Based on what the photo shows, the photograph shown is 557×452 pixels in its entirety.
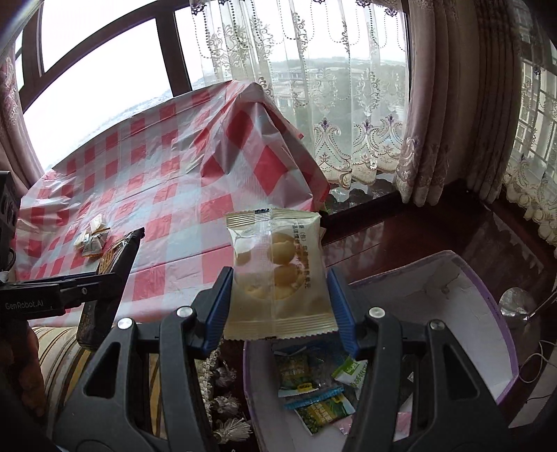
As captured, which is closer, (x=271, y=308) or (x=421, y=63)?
(x=271, y=308)

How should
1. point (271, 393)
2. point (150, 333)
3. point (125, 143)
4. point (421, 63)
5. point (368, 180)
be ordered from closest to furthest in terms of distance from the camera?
point (150, 333) → point (271, 393) → point (125, 143) → point (421, 63) → point (368, 180)

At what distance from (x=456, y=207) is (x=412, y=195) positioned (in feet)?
1.526

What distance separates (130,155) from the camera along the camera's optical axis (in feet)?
1.660

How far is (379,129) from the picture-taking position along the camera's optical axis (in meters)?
0.918

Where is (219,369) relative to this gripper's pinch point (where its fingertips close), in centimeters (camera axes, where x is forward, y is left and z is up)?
(3.6, 6.3, -11.5)

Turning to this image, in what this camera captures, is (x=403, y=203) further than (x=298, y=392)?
Yes

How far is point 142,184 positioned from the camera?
1.474 feet

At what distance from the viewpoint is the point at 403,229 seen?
1062 mm

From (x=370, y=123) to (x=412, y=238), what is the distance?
645mm

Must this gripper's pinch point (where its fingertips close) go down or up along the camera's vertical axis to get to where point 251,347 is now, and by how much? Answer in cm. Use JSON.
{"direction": "down", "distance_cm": 10.9}

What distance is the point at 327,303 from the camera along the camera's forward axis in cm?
10.6

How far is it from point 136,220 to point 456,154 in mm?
1531

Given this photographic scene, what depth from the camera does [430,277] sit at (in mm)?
280

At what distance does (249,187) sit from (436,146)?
2.961 ft

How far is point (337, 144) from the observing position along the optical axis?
95.9 cm

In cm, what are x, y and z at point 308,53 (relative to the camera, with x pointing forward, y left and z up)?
(60.4, -9.5, 58.9)

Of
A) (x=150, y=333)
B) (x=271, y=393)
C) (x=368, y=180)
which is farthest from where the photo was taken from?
(x=368, y=180)

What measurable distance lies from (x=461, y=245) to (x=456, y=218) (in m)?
0.221

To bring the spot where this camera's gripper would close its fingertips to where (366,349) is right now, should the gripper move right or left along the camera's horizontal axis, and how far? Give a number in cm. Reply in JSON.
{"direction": "right", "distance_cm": 2.9}

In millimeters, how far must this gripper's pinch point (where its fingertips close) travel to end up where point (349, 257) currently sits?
948

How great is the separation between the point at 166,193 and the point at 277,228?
36.5 cm

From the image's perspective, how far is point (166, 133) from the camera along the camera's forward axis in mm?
521

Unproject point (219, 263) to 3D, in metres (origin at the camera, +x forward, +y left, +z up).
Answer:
(0.252, 0.078, -0.058)

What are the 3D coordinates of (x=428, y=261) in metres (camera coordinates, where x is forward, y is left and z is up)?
(0.239, -0.199, -0.063)

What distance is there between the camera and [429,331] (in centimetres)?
5.9

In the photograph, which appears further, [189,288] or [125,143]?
[125,143]
